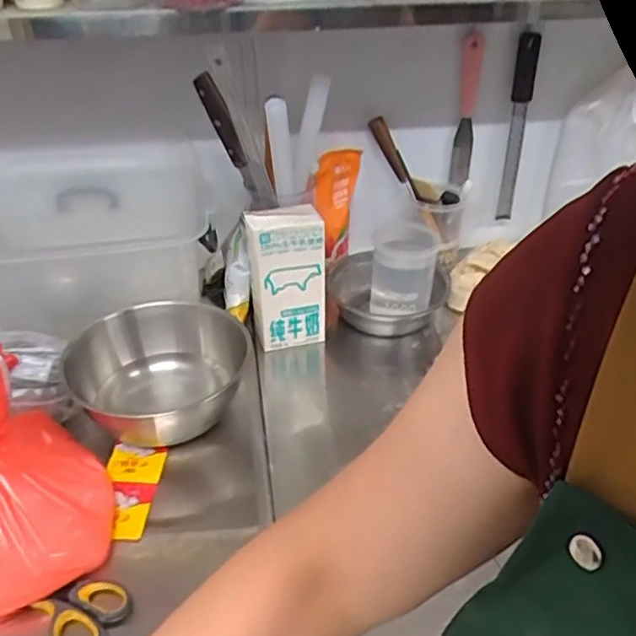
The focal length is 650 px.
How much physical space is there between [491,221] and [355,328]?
30.7 centimetres

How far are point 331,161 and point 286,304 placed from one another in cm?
24.3

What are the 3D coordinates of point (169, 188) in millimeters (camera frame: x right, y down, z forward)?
(-226, -197, 987)

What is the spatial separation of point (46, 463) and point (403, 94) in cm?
68.9

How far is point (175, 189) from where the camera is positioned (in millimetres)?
994

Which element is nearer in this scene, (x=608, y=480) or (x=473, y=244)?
(x=608, y=480)

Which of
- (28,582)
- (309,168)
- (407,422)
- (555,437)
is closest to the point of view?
(555,437)

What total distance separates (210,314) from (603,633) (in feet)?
2.182

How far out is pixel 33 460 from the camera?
64.8 cm

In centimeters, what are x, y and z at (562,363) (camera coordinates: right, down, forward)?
(9.1, 1.7, 24.0)

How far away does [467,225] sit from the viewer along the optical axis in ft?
3.647

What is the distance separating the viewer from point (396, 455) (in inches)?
12.85

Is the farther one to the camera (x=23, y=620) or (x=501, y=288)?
(x=23, y=620)

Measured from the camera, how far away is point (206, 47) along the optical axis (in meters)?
0.711

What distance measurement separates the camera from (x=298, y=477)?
80.4 cm

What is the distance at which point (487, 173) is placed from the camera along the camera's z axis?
104.0 cm

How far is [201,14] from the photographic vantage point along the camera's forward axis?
25.74 inches

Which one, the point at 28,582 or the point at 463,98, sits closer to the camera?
the point at 28,582

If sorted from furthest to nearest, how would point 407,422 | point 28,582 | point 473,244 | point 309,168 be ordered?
point 473,244 → point 309,168 → point 28,582 → point 407,422

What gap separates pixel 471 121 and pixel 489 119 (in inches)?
1.04

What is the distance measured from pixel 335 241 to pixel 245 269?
0.225 m

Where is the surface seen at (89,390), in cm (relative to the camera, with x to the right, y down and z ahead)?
(-28.6, 9.0, 81.1)

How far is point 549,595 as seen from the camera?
235mm
